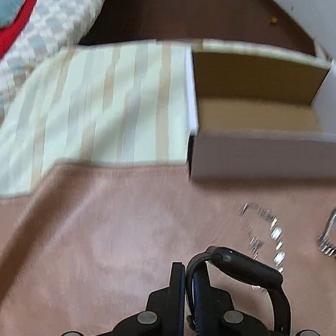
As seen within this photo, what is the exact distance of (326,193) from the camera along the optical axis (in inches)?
8.68

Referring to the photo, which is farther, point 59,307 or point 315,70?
point 315,70

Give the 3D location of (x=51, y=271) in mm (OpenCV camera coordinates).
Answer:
(-107, 88, 188)

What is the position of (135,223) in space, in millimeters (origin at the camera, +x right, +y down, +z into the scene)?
(-29, 48, 211)

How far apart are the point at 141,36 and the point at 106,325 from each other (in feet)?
4.509

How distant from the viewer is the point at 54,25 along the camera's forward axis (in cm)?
44.0

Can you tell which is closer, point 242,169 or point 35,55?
point 242,169

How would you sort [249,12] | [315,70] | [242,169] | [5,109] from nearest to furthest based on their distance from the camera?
[242,169], [315,70], [5,109], [249,12]

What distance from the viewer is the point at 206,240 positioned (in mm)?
201

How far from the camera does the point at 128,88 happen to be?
294mm

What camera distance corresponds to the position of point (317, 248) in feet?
0.626

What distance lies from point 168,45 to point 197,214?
273mm

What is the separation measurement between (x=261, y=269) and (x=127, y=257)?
0.126 m

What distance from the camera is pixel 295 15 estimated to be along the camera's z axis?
49.99 inches

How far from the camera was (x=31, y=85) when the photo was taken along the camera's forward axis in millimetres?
318

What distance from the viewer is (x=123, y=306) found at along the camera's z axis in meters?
0.174

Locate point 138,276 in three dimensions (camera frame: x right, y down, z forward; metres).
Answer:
(-0.026, 0.089, 0.187)

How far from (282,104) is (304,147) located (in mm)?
124

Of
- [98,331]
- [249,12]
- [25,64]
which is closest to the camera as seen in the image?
[98,331]

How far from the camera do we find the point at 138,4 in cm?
153.2

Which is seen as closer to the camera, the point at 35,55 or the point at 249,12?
the point at 35,55

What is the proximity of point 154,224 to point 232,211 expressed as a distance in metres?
0.071

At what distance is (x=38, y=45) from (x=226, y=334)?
524 millimetres
